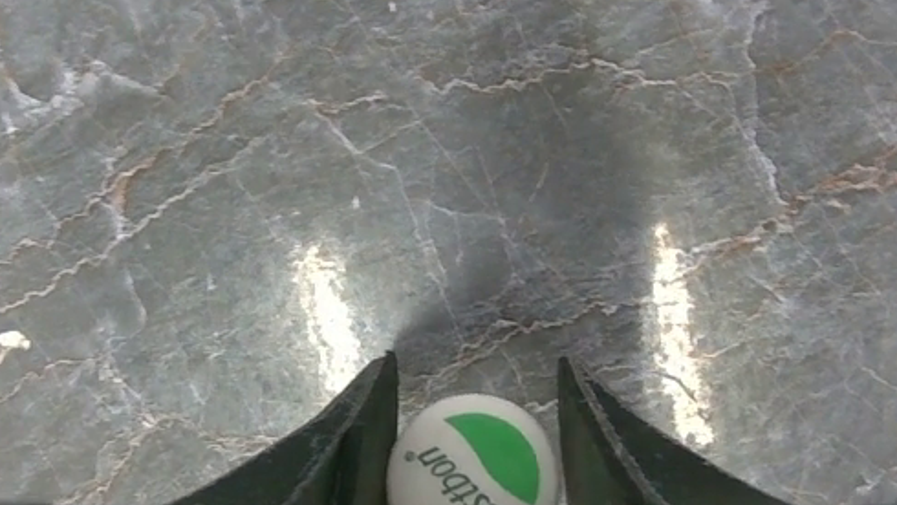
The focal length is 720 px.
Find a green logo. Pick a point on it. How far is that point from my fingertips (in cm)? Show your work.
Where the fingertips would meet: at (479, 377), depth ≈ 14.9 cm
Green logo: at (506, 454), depth ≈ 12.7 cm
Forward = object depth − fingertip depth = 12.7 − 14.9 = -2.2 cm
Right of the fingertips ≈ 0.5 cm
Down from the fingertips ≈ 1.1 cm
Straight-line distance = √(forward² + right² + down²) = √((-2.2)² + 0.5² + 1.1²) = 2.5 cm
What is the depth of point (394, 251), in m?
0.15
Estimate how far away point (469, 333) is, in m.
0.15
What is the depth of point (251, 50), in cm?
14.6
